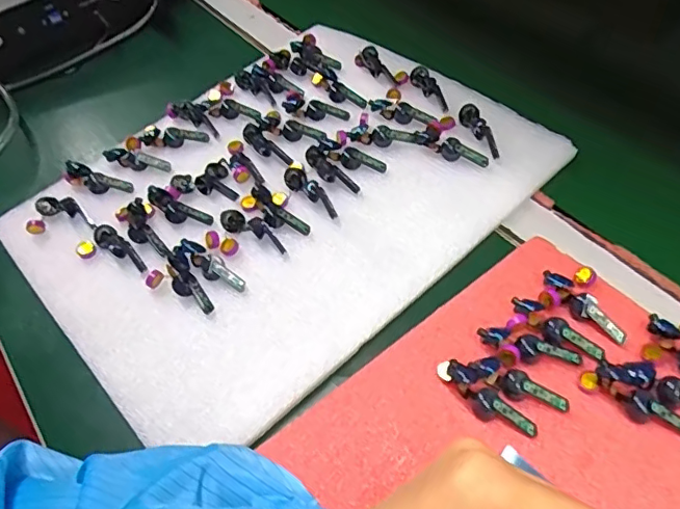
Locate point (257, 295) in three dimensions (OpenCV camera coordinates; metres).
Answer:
(-0.053, 0.026, 0.369)

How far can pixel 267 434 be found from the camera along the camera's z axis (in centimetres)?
31.6

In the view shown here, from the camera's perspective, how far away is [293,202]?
40.9 centimetres

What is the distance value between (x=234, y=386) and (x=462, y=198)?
0.639ft

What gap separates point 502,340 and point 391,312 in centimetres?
6.8

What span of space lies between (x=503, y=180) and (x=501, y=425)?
17.7cm

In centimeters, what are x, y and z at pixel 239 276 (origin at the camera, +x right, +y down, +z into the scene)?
(-6.5, 1.4, 37.5)

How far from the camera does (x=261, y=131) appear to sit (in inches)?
17.74

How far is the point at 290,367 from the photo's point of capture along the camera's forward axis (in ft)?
1.098

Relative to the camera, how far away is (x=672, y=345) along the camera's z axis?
315 millimetres

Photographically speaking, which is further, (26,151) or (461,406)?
(26,151)

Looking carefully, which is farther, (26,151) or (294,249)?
(26,151)

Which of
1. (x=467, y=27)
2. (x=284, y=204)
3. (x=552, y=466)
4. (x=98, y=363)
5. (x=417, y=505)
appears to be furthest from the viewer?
(x=467, y=27)

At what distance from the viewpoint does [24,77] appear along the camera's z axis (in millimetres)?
542

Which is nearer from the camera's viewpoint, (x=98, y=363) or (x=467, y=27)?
(x=98, y=363)

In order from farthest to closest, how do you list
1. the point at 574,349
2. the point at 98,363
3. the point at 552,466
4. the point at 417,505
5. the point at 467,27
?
1. the point at 467,27
2. the point at 98,363
3. the point at 574,349
4. the point at 552,466
5. the point at 417,505

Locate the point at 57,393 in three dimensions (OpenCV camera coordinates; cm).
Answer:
(-17.0, 8.3, 34.8)

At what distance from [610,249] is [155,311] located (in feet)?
0.960

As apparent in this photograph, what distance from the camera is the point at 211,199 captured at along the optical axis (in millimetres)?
420

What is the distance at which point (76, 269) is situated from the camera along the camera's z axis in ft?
1.296

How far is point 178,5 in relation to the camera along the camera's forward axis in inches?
23.47

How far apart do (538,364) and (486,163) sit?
156mm

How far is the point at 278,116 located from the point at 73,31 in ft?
0.848
